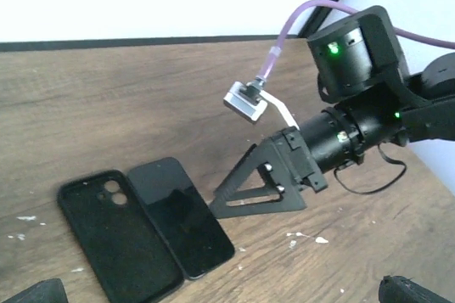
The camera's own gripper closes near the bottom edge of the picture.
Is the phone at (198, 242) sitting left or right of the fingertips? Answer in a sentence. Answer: The phone at (198, 242) lies to the gripper's left.
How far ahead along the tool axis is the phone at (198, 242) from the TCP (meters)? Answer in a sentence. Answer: Looking down the gripper's axis, the fingertips are behind the phone at (198, 242) by 0.235 m.
